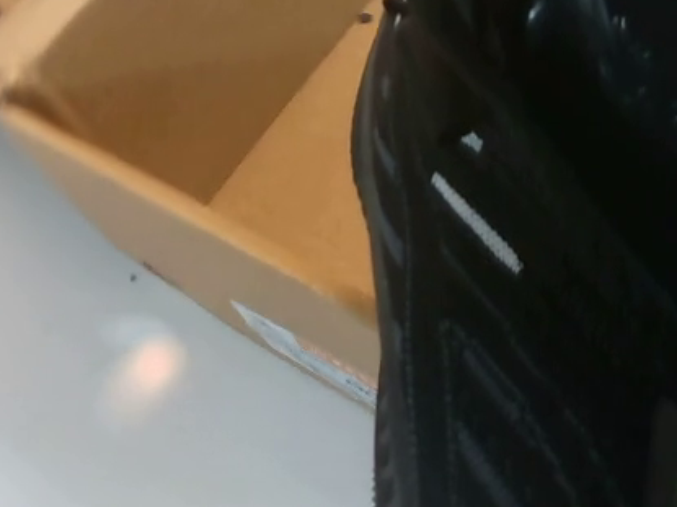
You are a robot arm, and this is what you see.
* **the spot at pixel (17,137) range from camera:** 13.0 inches
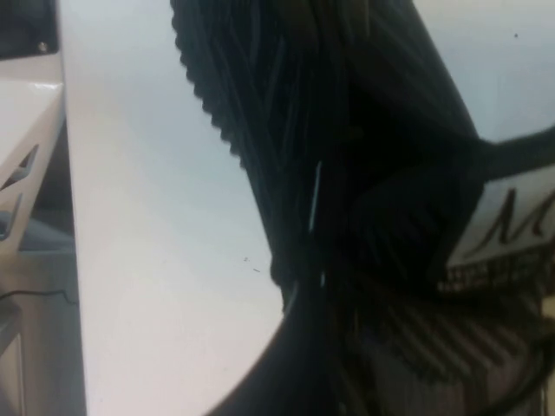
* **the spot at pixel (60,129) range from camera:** 17.5 inches
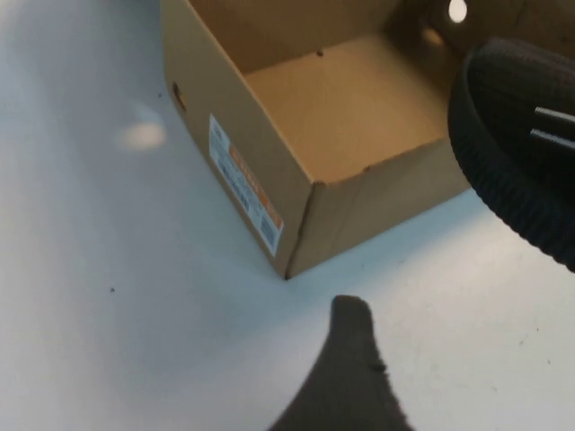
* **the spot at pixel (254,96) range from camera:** 13.1 inches
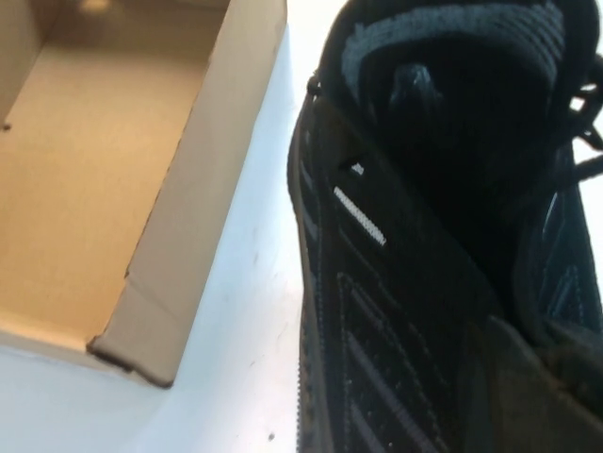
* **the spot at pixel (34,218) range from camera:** 16.5 inches
